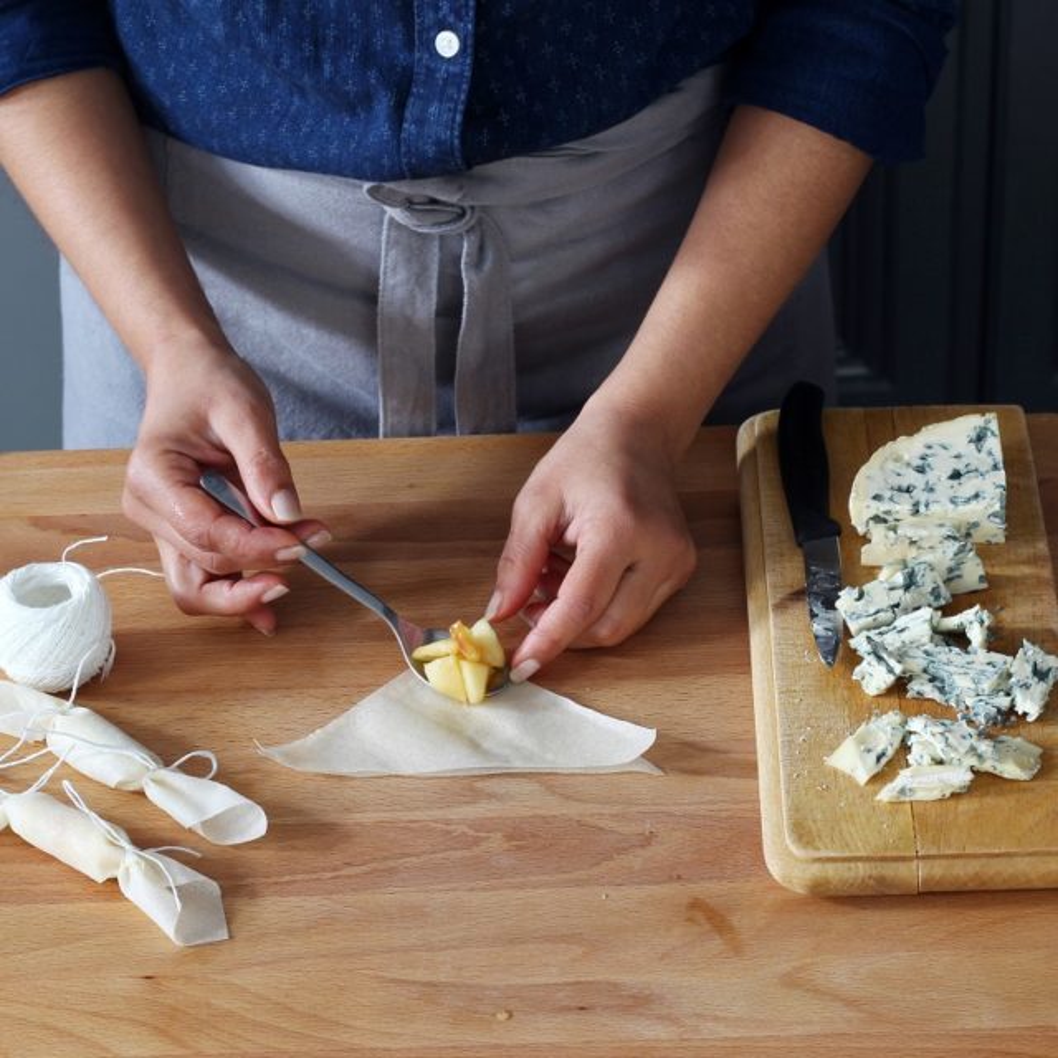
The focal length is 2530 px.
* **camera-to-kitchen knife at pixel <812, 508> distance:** 1.47 meters
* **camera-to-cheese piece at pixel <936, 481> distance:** 1.46 meters
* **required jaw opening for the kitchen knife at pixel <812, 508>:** 0.02 meters
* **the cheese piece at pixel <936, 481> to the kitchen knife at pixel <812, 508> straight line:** 0.07 meters
